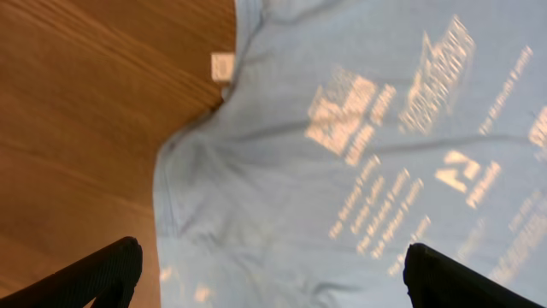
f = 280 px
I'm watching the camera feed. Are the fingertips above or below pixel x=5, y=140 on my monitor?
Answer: below
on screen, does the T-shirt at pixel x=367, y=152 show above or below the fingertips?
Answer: above
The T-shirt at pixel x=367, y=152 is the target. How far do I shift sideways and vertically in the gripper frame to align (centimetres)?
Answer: right by 10.7 cm, then down by 6.5 cm
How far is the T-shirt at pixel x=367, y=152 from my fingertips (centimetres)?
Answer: 24.9 cm
